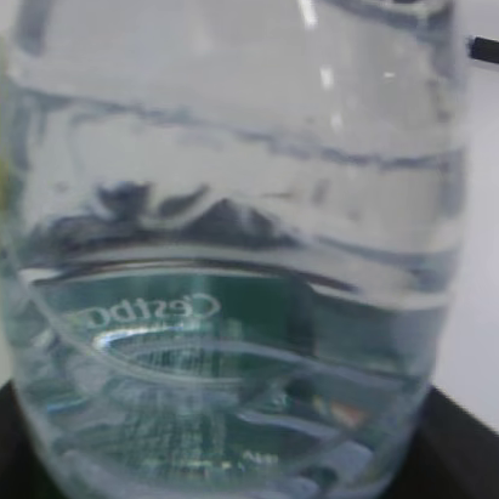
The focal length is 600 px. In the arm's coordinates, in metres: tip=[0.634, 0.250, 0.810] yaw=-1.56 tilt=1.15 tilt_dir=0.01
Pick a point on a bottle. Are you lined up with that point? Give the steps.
Bottle: at (227, 253)
Going straight down, the gripper lands at: (210, 490)
Gap right in the picture ≈ 0.006 m
Gap up in the picture ≈ 0.072 m
Picture right, in the arm's axes = (cos(yaw), sin(yaw)) = (cos(-1.56), sin(-1.56)) = (0.011, -1.000)
Picture up, in the arm's axes = (-sin(yaw), cos(yaw)) = (1.000, 0.011)
Move = gap right × picture right + gap up × picture up = 0.006 × (0.011, -1.000) + 0.072 × (1.000, 0.011) = (0.072, -0.005) m
Target = tip + move = (0.634, 0.250) + (0.072, -0.005) = (0.706, 0.245) m
Distance to move = √(0.072² + (-0.005)²) = 0.072 m
Lined up (within 0.02 m)? 0.072 ≥ 0.02, so no
